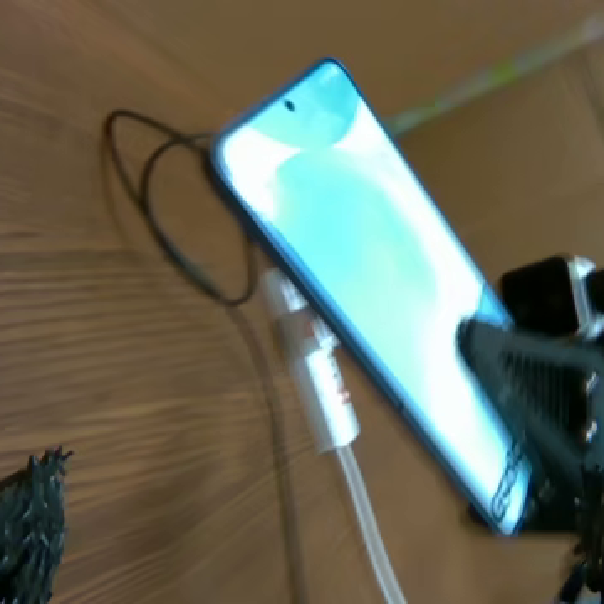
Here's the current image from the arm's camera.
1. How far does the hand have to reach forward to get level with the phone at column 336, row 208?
Looks like 0.088m.
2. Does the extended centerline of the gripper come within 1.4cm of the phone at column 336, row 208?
No
